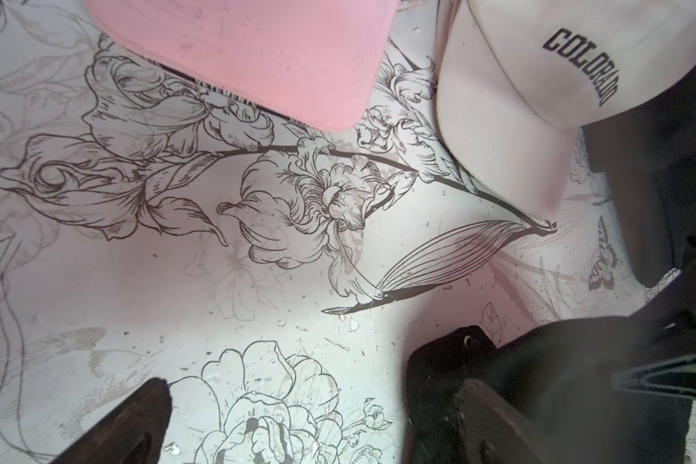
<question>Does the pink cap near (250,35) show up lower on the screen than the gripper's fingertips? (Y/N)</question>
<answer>N</answer>
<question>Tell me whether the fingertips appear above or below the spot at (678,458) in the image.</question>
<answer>Above</answer>
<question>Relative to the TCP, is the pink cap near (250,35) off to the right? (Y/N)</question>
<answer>N</answer>
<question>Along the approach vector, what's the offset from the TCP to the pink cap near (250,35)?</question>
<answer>Roughly 8.4 centimeters</answer>
